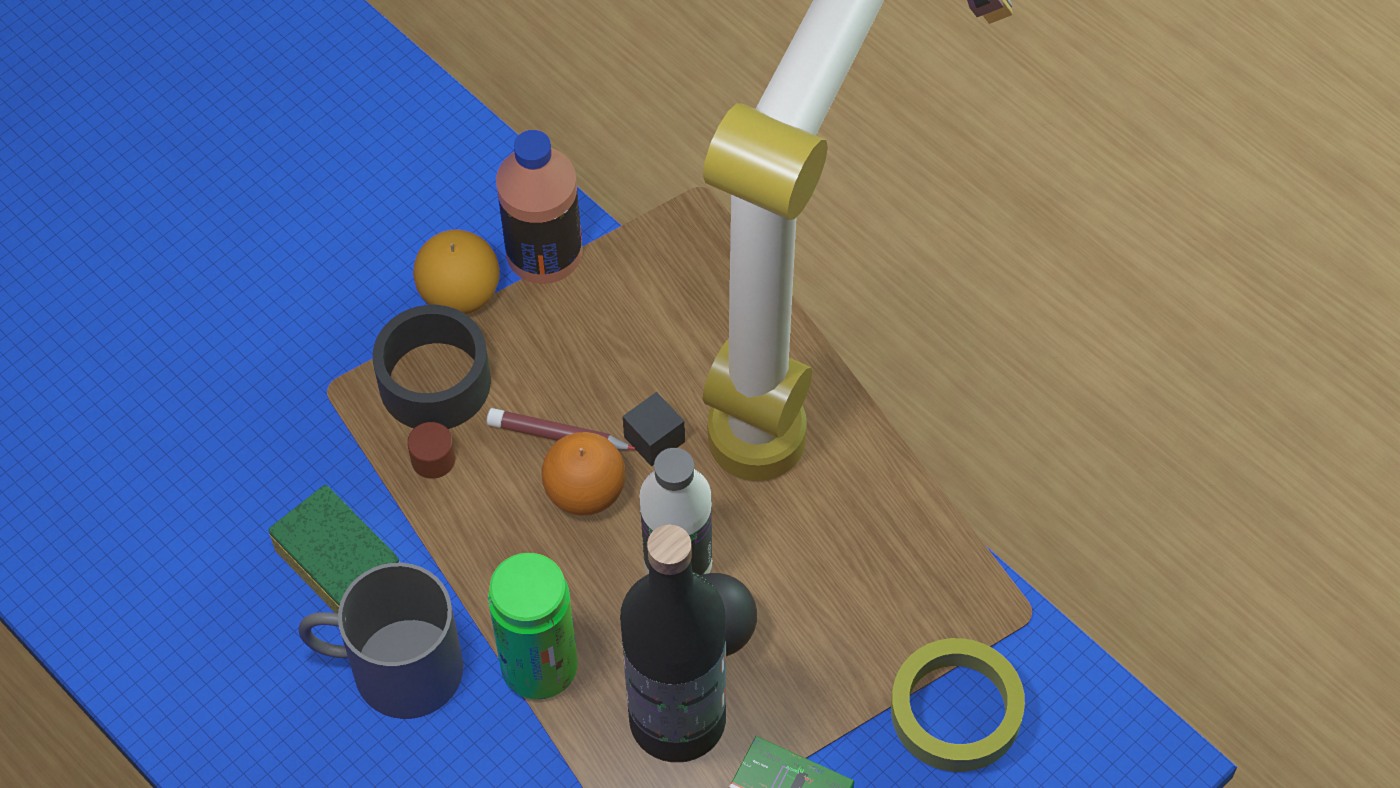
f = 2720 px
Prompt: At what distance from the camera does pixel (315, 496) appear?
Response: That's 2.18 m.

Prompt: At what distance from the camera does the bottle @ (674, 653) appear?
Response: That's 1.94 m.

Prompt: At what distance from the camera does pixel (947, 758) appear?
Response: That's 2.08 m.

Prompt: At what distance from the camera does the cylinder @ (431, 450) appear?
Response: That's 2.21 m.

